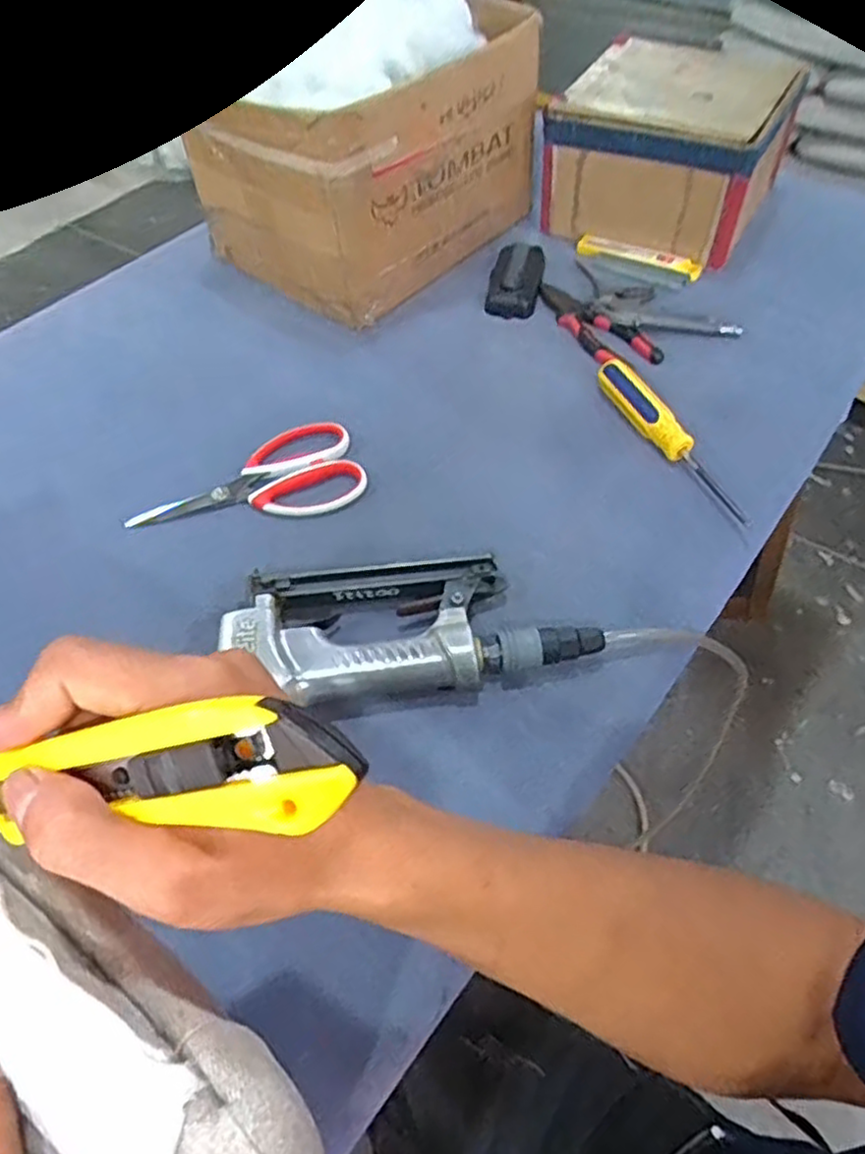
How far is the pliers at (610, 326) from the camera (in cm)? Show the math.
Edges: (539, 294), (664, 353)
Real size parallel to the image plane ≈ 13.6 cm
Size in pixels = √((664 - 539)² + (353 - 294)²) = 138 px
Focal length ≈ 720 px
Depth = focal length × real size / size in pixels = 720 × 13.6 / 138 = 71.0 cm
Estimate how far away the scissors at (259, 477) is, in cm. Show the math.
Edges: (124, 526), (361, 466)
Real size parallel to the image plane ≈ 20.3 cm
Size in pixels = √((361 - 124)² + (526 - 466)²) = 244 px
Depth = focal length × real size / size in pixels = 720 × 20.3 / 244 = 59.9 cm
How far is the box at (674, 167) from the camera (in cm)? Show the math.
Edges: (543, 115), (780, 167)
Real size parallel to the image plane ≈ 26.2 cm
Size in pixels = √((780 - 543)² + (167 - 115)²) = 243 px
Depth = focal length × real size / size in pixels = 720 × 26.2 / 243 = 77.6 cm
